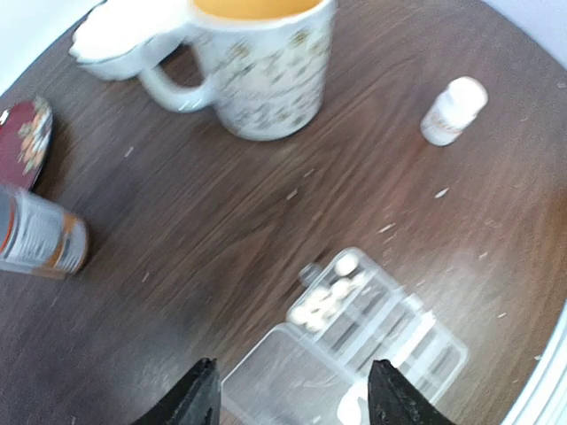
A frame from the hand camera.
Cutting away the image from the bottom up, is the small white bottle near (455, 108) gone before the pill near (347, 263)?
no

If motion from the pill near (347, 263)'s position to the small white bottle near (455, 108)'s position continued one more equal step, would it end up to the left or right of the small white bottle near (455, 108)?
right

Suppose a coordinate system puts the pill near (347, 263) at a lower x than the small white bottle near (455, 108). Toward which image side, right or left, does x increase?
right

